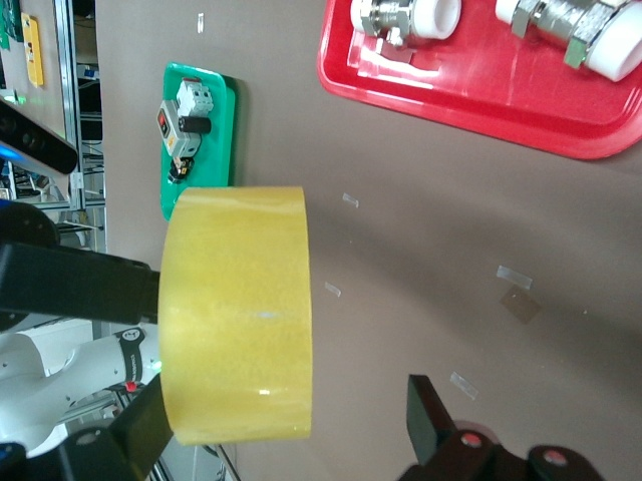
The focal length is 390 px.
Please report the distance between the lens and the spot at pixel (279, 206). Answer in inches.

Depth: 5.1 inches.

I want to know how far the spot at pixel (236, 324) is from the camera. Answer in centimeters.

Roughly 11.2 centimeters from the viewpoint.

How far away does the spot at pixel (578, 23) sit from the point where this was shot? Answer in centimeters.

About 24.5 centimeters from the camera.

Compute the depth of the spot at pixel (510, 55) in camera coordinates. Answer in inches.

12.6 inches.

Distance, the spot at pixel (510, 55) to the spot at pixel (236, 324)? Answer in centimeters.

Around 32.7 centimeters.

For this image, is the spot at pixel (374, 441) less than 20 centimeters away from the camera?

No

